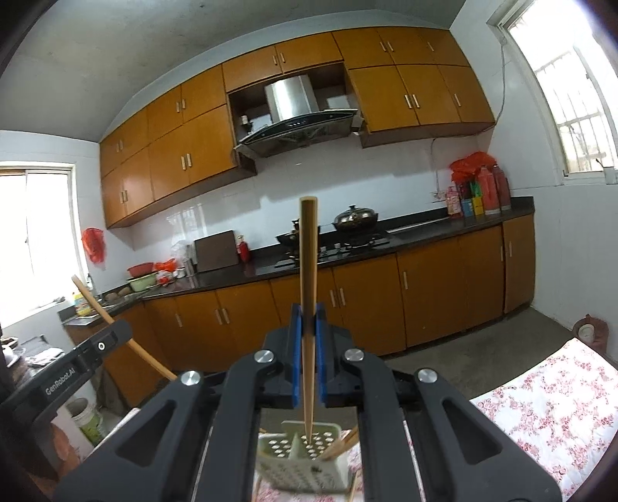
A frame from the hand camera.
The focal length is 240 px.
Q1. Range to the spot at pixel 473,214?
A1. 1.50 metres

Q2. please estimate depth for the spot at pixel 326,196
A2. 1.83 metres

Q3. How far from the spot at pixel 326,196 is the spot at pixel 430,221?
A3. 0.87 metres

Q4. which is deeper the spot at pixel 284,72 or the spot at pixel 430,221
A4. The spot at pixel 430,221

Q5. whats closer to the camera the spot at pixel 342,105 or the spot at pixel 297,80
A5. The spot at pixel 297,80

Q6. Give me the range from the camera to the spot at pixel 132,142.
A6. 1.56 metres

